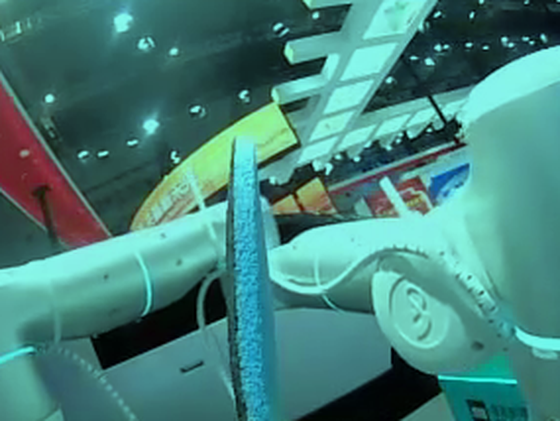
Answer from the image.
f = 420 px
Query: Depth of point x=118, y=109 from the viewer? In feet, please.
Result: Approximately 20.0 ft
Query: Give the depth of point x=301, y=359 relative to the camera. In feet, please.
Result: Approximately 8.3 ft
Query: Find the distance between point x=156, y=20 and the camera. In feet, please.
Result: Approximately 17.3 ft
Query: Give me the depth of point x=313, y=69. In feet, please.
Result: Approximately 24.0 ft
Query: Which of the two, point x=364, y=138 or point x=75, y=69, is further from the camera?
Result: Point x=364, y=138
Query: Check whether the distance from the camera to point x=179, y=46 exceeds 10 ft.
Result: Yep
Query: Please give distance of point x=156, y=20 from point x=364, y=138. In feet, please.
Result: Approximately 14.7 ft
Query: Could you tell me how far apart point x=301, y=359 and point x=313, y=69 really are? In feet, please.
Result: Approximately 19.5 ft
